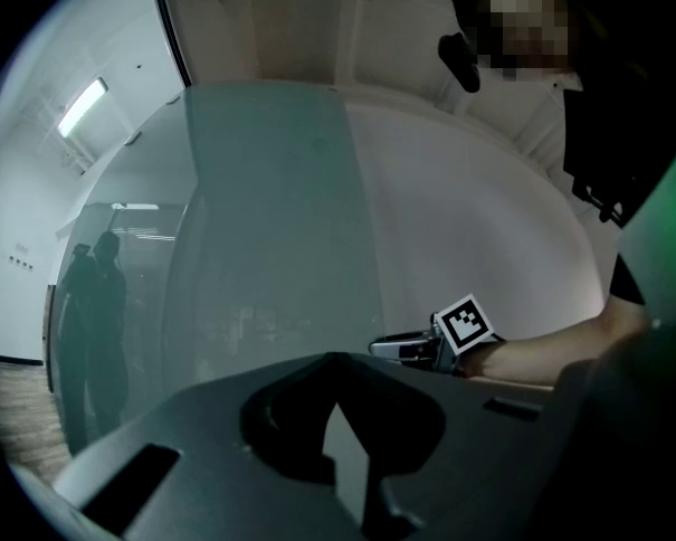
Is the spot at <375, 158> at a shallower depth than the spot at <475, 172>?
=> Yes.
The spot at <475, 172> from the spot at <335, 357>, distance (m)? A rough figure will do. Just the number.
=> 1.28
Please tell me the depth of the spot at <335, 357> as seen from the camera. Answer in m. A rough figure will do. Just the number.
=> 0.10
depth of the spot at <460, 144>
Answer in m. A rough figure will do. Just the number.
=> 0.88
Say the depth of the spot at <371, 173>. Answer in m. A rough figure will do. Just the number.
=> 0.64
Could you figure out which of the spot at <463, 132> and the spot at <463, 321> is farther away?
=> spot at <463, 132>
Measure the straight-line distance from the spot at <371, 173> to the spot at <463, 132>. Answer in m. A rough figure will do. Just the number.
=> 1.26
